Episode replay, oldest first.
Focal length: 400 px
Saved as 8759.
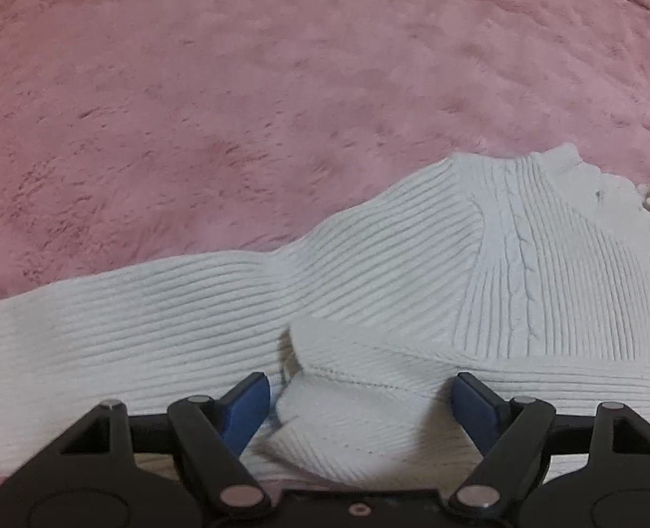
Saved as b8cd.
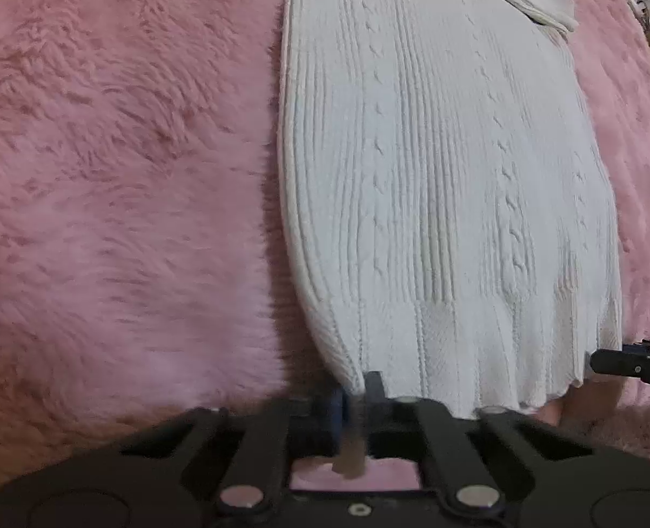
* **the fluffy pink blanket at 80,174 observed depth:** 4.5 inches.
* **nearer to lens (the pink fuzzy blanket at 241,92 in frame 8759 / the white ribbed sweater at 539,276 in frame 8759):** The white ribbed sweater.
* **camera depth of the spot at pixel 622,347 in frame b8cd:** 9.6 inches.
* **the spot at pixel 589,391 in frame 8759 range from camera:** 5.8 inches.
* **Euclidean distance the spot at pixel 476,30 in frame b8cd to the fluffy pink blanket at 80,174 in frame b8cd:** 10.1 inches.
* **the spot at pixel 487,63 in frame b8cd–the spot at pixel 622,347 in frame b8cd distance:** 9.1 inches.
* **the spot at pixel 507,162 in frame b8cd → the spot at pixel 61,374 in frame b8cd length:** 9.1 inches.
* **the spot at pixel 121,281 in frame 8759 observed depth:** 6.5 inches.
